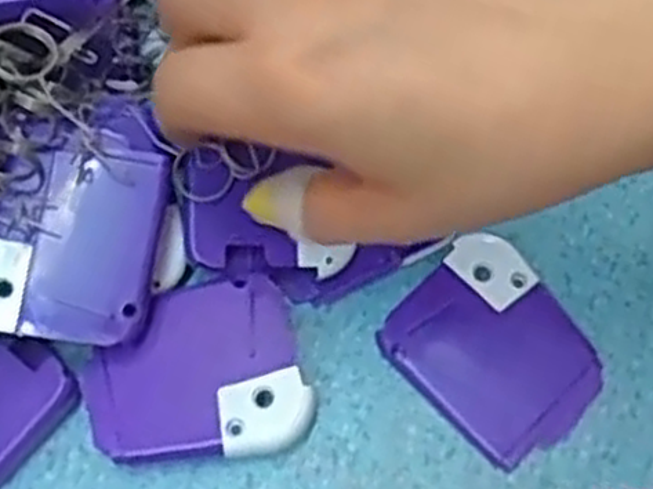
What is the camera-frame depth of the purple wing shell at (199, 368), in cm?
29.8
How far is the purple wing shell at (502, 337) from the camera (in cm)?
30.7
